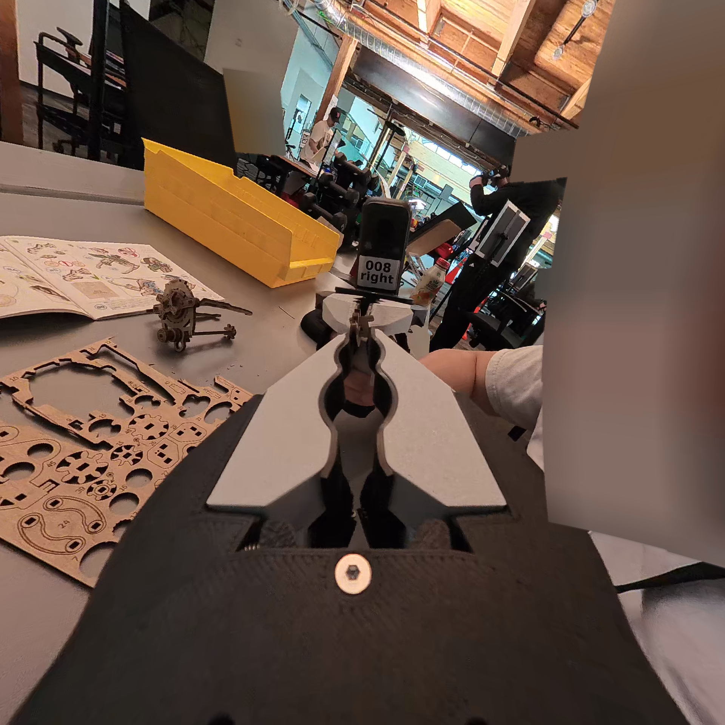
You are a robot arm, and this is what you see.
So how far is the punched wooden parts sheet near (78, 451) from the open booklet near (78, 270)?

My estimate is 22.6 cm.

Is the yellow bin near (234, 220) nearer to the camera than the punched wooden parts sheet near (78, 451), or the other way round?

The punched wooden parts sheet is nearer.

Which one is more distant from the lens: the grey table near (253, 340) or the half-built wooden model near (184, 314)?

The grey table lies farther out.

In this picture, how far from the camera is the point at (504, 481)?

I'd estimate 6.9 cm.

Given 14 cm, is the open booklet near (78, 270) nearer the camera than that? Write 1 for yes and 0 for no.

0

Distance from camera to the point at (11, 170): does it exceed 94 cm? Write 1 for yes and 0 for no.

0

